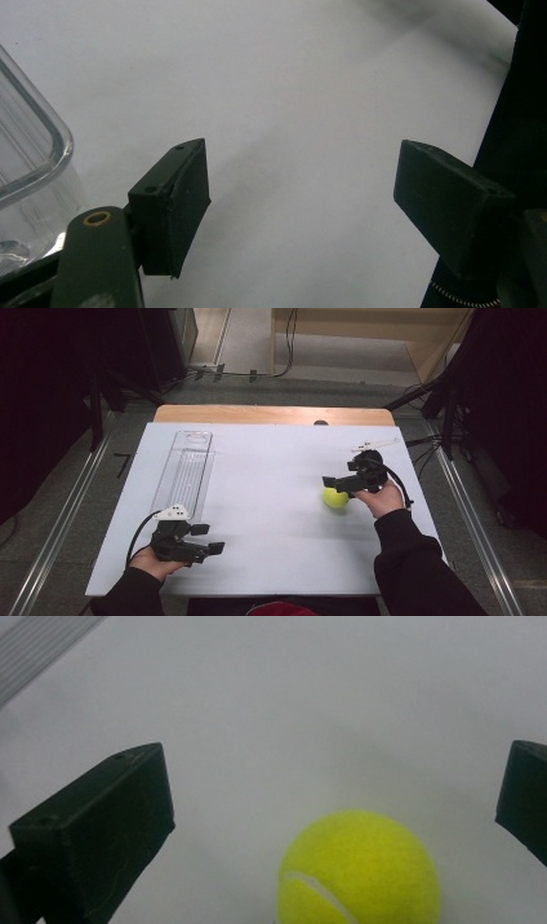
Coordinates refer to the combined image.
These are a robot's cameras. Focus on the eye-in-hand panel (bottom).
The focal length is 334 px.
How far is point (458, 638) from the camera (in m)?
0.219
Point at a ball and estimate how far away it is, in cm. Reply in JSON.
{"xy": [360, 878], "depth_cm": 11.2}
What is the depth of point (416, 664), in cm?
21.9
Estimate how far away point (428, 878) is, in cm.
12.1
